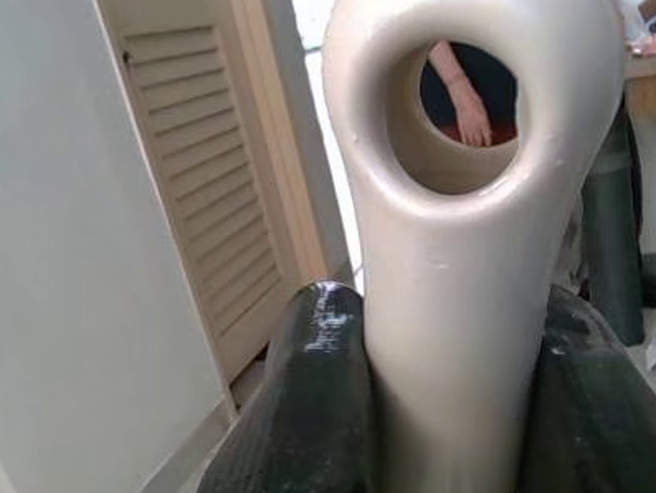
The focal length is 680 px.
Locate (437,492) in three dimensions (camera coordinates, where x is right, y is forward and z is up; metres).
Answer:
(0.013, 0.079, -0.030)

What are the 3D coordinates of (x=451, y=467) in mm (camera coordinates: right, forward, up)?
(15, 76, -26)

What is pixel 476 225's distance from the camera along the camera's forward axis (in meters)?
0.063

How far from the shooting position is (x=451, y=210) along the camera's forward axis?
2.49 inches

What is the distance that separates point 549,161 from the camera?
69 mm

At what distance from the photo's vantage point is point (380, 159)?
2.78 inches

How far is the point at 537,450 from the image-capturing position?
0.239 feet

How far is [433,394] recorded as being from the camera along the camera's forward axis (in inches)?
2.83

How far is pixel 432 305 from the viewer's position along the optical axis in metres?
0.067

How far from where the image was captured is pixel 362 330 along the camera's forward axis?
0.079 meters

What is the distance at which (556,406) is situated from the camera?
70mm

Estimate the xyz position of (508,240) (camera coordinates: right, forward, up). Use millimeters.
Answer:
(18, 64, 1)

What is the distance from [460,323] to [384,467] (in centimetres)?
2.3
